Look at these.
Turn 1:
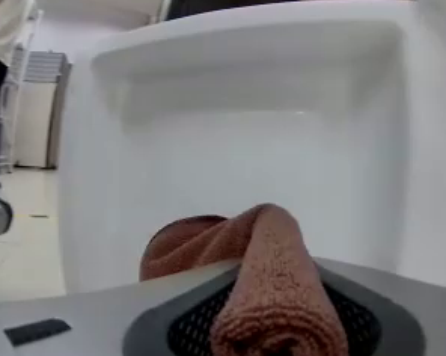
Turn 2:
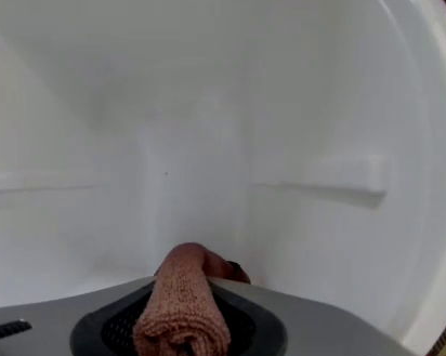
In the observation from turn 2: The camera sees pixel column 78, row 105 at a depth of fourteen centimetres.
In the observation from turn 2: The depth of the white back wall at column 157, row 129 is eighteen centimetres.
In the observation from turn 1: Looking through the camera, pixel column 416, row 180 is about eight centimetres away.
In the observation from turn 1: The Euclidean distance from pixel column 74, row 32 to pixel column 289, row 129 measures four hundred twenty-three centimetres.
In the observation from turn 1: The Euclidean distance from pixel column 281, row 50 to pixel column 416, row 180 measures twelve centimetres.
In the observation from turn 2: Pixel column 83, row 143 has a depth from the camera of fifteen centimetres.
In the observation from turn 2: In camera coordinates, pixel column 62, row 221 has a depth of twelve centimetres.
